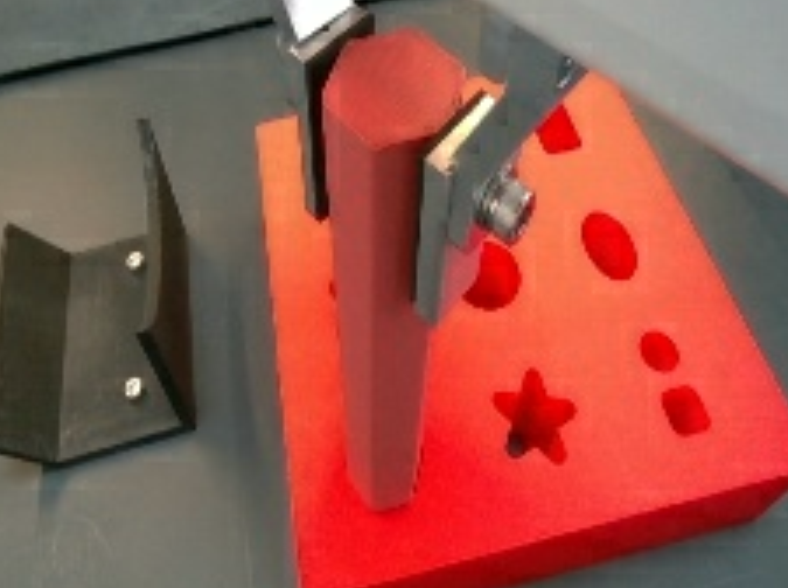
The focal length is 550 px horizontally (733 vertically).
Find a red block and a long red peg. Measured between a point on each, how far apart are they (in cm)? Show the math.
Red block: pixel (653, 414), depth: about 24.7 cm
Long red peg: pixel (386, 96), depth: about 11.9 cm
Offset across the image: about 14.3 cm
Depth offset = 24.7 - 11.9 = 12.8 cm
Straight-line distance = sqrt(offset across the image^2 + depth offset^2) = sqrt(14.3^2 + 12.8^2) = 19.2 cm
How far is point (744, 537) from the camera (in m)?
0.27
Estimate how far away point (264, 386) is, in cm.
32.1
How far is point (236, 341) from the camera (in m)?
0.34
